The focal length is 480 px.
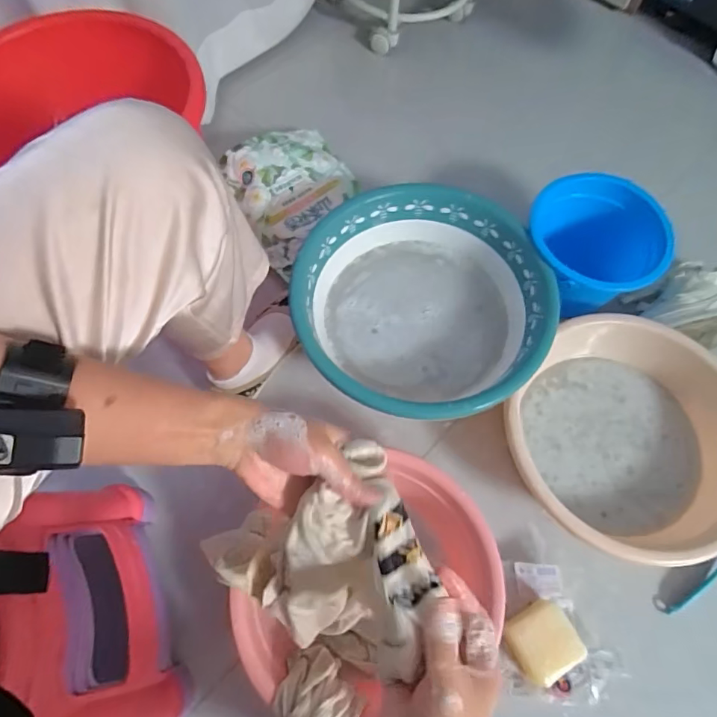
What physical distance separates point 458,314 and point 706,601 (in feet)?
1.660

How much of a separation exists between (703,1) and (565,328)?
0.919 meters

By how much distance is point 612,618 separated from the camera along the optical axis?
646 millimetres

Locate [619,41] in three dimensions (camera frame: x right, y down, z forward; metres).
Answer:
(0.589, -0.715, 1.081)

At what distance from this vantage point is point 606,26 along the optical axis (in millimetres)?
1081

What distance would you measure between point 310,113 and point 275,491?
966 millimetres

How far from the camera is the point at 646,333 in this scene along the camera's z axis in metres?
0.683

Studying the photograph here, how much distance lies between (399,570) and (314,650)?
0.330 m

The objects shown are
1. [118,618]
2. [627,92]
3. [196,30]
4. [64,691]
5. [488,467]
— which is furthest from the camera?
[627,92]

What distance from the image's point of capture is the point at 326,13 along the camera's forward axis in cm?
108.3

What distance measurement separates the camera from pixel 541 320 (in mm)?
669

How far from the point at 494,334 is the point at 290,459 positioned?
48.8 cm

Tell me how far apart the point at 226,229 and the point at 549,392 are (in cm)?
53.7

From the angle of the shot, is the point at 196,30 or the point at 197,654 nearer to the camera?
the point at 197,654

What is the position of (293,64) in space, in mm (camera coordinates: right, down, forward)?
(-141, -634, 1034)

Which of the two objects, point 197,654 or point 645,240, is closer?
point 197,654

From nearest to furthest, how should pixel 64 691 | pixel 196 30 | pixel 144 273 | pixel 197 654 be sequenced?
pixel 144 273 < pixel 64 691 < pixel 197 654 < pixel 196 30

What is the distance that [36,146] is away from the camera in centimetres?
30.4

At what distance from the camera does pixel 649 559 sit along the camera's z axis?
1.852 ft

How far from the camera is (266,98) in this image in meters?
1.036

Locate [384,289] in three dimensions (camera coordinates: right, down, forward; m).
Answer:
(0.041, -0.111, 0.769)

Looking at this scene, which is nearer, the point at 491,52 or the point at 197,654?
the point at 197,654

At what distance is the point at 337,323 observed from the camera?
75.2cm
